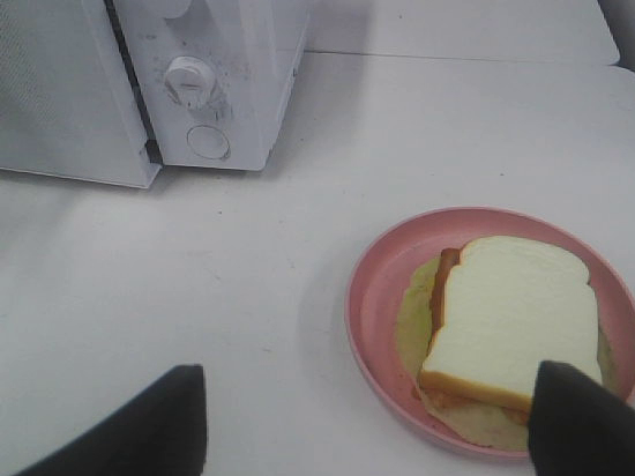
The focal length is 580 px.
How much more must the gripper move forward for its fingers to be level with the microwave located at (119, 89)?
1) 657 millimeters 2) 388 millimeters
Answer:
2
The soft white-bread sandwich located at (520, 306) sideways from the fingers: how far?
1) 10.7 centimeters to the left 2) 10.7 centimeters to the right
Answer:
2
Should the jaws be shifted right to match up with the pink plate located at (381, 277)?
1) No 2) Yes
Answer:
2
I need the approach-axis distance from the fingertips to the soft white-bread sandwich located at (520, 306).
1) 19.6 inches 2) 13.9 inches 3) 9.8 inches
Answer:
3
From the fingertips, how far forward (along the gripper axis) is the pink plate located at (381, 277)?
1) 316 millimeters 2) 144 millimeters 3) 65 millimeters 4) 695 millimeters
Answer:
1
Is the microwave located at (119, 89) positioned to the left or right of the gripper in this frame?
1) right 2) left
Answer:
2
